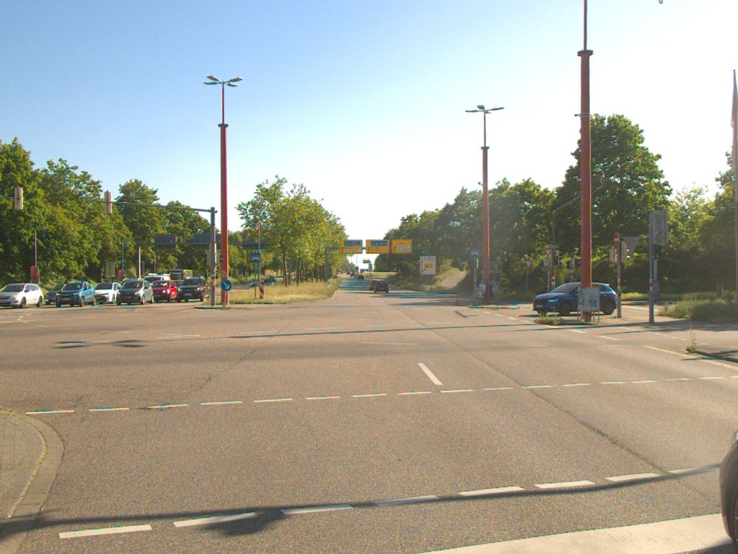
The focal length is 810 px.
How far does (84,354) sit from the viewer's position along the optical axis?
54.3ft

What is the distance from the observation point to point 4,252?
7675 cm

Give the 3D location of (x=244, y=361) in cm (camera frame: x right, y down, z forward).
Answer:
(-237, 153, 1535)

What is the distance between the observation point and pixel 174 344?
752 inches

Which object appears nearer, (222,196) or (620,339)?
(620,339)

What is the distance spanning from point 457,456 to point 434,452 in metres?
0.28

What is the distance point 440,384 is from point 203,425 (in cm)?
455

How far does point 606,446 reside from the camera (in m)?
7.82

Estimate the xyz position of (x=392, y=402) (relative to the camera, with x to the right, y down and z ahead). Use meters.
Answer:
(0.30, 1.54, 10.43)

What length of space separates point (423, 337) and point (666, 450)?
13960 millimetres

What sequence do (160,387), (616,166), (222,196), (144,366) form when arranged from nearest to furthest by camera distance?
(160,387) < (144,366) < (222,196) < (616,166)

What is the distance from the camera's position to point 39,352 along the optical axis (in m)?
17.0

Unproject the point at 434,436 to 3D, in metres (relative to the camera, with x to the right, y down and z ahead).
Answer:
(0.66, 1.54, 8.27)

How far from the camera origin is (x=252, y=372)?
1363cm

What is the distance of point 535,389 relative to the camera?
12036 millimetres

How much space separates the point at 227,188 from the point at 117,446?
41.1 meters

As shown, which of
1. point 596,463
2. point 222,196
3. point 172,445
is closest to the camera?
point 596,463

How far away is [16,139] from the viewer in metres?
64.7

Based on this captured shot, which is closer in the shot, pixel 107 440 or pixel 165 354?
pixel 107 440

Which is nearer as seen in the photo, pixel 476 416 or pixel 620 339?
pixel 476 416

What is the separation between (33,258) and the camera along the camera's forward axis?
238 ft

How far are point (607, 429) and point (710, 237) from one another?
6922 cm

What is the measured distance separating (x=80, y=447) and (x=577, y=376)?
29.0ft
